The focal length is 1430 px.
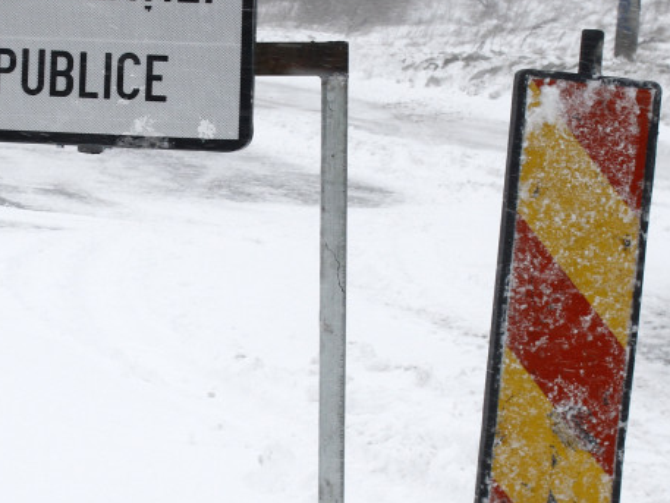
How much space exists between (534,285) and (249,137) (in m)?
0.68

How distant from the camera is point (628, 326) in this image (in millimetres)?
3067

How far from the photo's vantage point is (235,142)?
2849 millimetres

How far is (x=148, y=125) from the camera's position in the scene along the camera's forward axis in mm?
2832

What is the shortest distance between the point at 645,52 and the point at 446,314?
17.0 m

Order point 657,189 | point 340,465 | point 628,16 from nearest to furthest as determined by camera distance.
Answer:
point 340,465
point 657,189
point 628,16

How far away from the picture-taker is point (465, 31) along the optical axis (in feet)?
90.1

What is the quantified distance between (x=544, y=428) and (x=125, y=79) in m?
1.15

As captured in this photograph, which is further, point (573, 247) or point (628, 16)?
point (628, 16)

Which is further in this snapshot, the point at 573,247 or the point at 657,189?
the point at 657,189

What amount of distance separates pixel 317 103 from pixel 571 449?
14.6m

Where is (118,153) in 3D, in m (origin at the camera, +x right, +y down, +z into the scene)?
(-1.84, -0.84, 12.06)

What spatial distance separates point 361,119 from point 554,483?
45.8 ft

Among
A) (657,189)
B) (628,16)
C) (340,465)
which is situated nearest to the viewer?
(340,465)

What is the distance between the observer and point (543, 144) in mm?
3007

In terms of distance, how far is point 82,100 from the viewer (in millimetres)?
2821

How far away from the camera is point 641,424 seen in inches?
212

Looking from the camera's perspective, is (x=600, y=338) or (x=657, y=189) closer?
(x=600, y=338)

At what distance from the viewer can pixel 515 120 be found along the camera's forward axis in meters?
3.00

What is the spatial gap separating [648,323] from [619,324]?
13.5 ft

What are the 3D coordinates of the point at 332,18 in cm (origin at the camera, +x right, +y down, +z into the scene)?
(-9, -535, 3312)

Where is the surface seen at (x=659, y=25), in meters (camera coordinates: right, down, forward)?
(5.62, -3.94, 25.75)

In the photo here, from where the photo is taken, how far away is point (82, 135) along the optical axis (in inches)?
111
